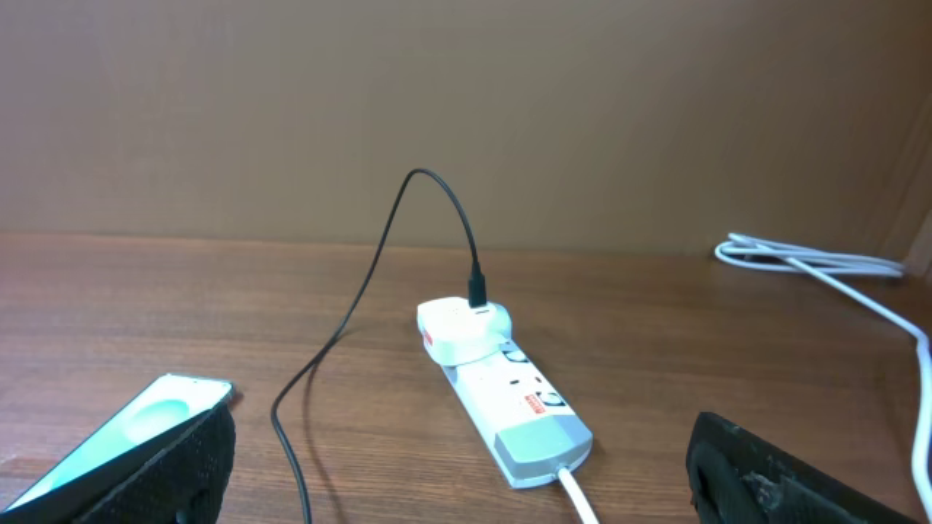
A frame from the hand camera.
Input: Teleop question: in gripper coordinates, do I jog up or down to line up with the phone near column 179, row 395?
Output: down
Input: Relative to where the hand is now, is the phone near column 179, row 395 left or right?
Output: left
